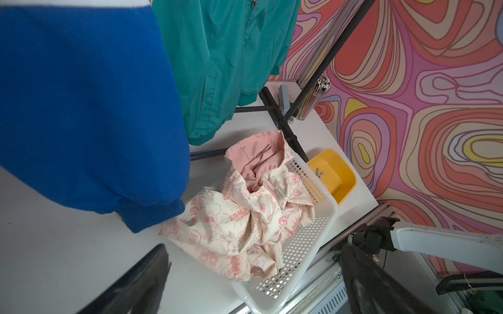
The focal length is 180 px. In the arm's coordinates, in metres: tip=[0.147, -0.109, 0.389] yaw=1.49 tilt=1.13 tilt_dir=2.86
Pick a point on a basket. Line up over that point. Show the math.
Basket: pixel (266, 295)
Spot straight below the gripper: (185, 280)
Offset right in the image ≈ 0.153 m
Offset up in the image ≈ -0.025 m
Image right, in the arm's axes = (cos(yaw), sin(yaw)) = (cos(1.49), sin(1.49)) = (0.081, 0.997)
Image up, in the arm's axes = (-sin(yaw), cos(yaw)) = (-0.997, 0.081)
Move = offset right × image right + offset up × image up = 0.153 × (0.081, 0.997) + (-0.025) × (-0.997, 0.081) = (0.037, 0.151) m
Goal = tip + move = (0.147, -0.109) + (0.037, 0.151) = (0.184, 0.042) m
Length of the move = √(0.037² + 0.151²) = 0.155 m
Lined up already (within 0.02 m)? 0.155 ≥ 0.02, so no
